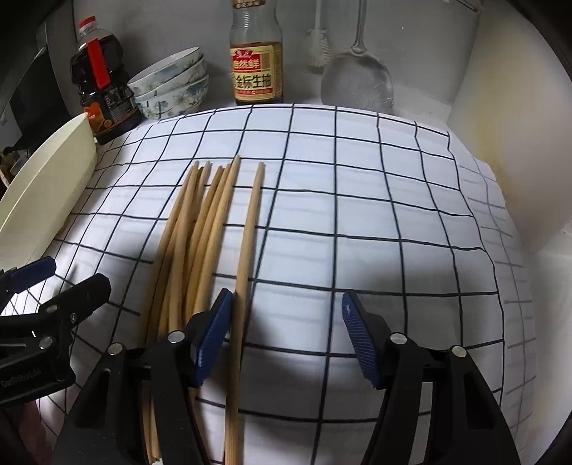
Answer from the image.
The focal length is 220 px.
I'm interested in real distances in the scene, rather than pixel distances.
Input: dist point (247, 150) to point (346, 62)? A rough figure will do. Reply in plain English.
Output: It comes to 0.16 m.
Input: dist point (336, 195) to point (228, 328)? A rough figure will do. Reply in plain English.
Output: It comes to 0.12 m.
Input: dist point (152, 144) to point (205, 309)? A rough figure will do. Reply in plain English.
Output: It comes to 0.22 m.
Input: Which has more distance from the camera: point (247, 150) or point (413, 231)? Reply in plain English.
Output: Point (247, 150) is the farther one.
